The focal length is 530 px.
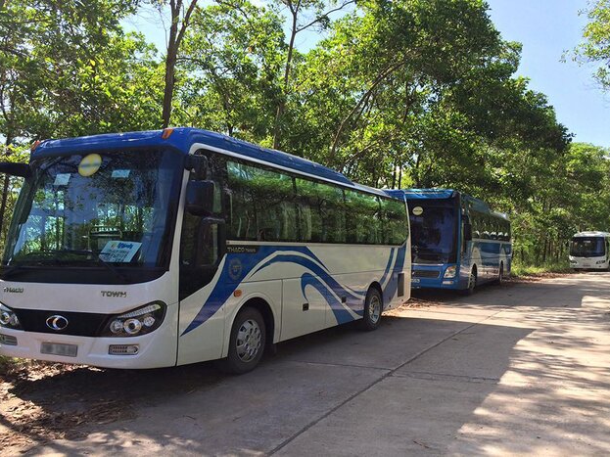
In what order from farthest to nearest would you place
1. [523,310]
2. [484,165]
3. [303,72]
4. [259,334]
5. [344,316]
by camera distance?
1. [484,165]
2. [303,72]
3. [523,310]
4. [344,316]
5. [259,334]

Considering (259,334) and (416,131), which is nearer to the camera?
(259,334)

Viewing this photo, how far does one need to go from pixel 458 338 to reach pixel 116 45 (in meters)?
10.5

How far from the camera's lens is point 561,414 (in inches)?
205

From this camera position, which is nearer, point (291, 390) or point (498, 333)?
point (291, 390)

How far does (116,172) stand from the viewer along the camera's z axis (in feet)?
18.8

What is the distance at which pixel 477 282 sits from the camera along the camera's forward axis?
18450 millimetres

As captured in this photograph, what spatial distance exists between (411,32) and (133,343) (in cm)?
1312

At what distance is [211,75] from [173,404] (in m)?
9.88

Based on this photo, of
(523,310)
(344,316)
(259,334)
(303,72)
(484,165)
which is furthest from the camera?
(484,165)

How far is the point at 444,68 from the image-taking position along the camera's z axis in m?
15.9

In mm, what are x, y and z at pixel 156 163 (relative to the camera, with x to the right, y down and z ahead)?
(-1599, -695, 5682)

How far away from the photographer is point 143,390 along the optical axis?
5984mm

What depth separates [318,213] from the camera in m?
8.51

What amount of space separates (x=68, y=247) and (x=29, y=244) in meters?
0.55

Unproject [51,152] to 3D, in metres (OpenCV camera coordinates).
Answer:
(-2.93, -0.88, 6.11)

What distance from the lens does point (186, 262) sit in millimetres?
5632

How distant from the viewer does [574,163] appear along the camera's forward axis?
36.1 metres

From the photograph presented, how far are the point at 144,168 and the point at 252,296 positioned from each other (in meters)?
2.08

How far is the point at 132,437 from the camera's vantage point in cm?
461

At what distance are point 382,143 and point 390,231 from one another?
871cm

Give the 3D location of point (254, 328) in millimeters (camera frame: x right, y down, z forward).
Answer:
(-659, 1293, 6830)

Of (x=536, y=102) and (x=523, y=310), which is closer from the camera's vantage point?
(x=523, y=310)
